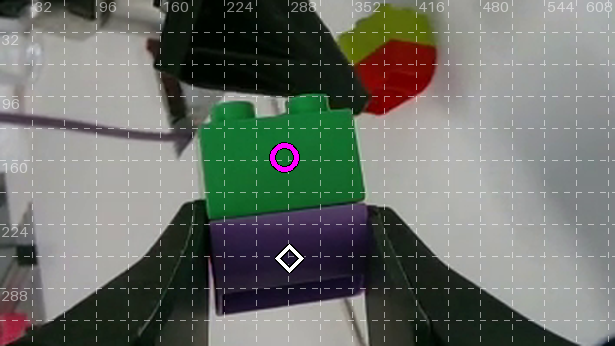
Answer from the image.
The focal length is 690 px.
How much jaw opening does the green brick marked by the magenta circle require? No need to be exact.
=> about 2 centimeters
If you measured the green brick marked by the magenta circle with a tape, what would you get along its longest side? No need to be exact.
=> about 3 centimeters
